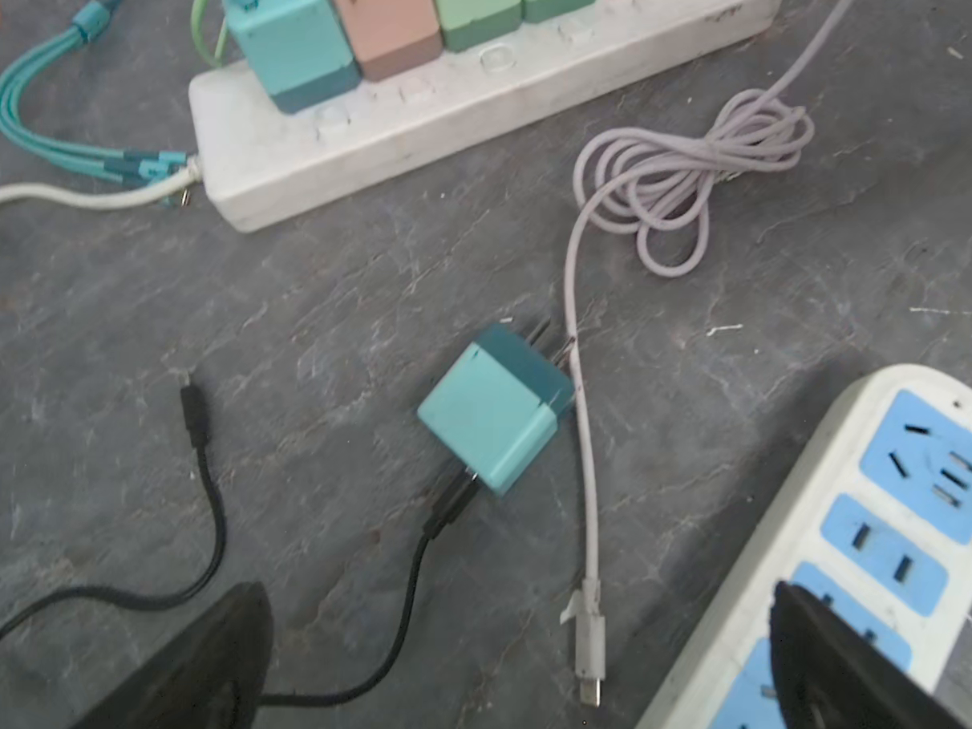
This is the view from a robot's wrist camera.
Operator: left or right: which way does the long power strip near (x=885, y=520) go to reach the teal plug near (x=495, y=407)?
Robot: left
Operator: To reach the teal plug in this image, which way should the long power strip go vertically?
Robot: up
